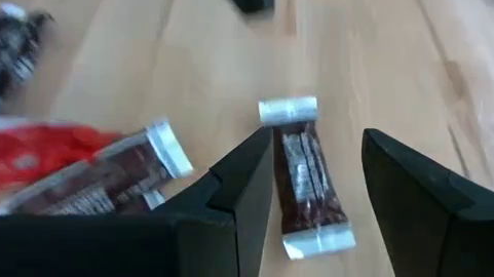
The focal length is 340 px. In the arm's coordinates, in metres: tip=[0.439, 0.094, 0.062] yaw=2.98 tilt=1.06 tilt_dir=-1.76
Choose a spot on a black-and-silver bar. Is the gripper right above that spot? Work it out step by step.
Black-and-silver bar: pixel (302, 180)
Going straight down, the gripper lands at: (311, 207)
Error right in the image ≈ -0.004 m
Error up in the image ≈ 0.013 m
Image right, in the arm's axes = (cos(yaw), sin(yaw)) = (cos(2.98), sin(2.98)) = (-0.987, 0.161)
Image up, in the arm's axes = (-sin(yaw), cos(yaw)) = (-0.161, -0.987)
Move = error right × image right + error up × image up = -0.004 × (-0.987, 0.161) + 0.013 × (-0.161, -0.987) = (0.002, -0.013) m
Target = tip + move = (0.439, 0.094) + (0.002, -0.013) = (0.441, 0.081) m
Distance to move = √(0.002² + (-0.013)²) = 0.013 m
Lined up (within 0.02 m)? 0.013 < 0.02, so yes
